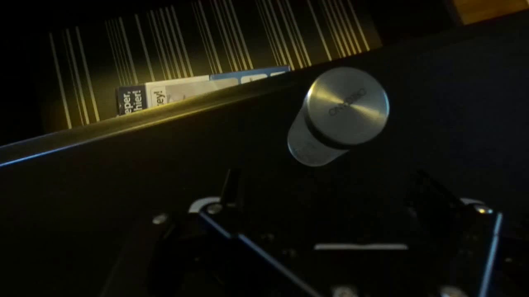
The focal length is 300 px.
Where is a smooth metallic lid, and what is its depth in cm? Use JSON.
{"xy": [346, 99], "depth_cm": 15.9}
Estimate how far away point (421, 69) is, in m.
0.27
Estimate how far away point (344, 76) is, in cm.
16.2
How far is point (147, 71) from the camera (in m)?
0.45
